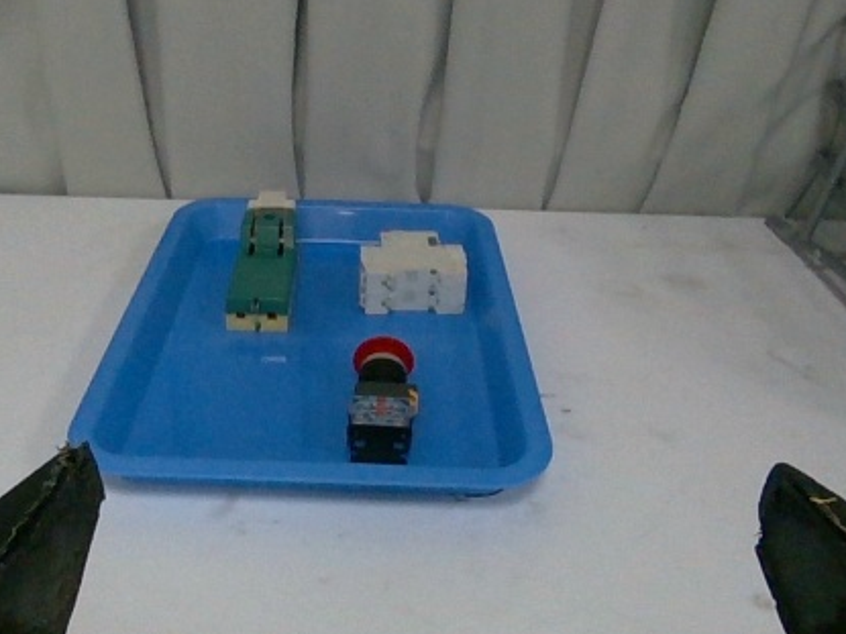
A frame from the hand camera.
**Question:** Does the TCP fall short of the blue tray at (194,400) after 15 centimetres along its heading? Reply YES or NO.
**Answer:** YES

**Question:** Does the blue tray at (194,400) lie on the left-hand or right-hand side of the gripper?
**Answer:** left

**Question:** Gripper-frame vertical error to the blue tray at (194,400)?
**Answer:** 25.2 centimetres down

